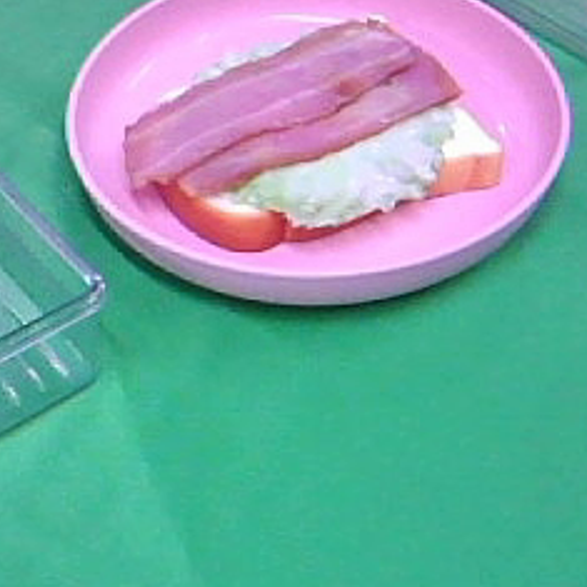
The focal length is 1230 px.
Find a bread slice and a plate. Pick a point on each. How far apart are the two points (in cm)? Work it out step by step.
Bread slice: pixel (473, 156), depth ≈ 51.1 cm
Plate: pixel (400, 251), depth ≈ 50.0 cm
Gap across the image ≈ 5.1 cm
Depth gap = 51.1 - 50.0 = 1.1 cm
Total distance = sqrt(gap across the image^2 + depth gap^2) = sqrt(5.1^2 + 1.1^2) = 5.2 cm
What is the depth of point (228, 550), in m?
0.418
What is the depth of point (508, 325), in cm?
47.9
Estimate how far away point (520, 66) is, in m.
0.544
